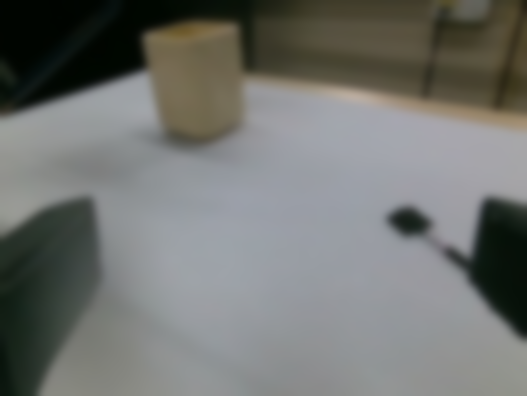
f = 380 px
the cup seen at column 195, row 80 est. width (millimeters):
99
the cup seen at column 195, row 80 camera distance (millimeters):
380
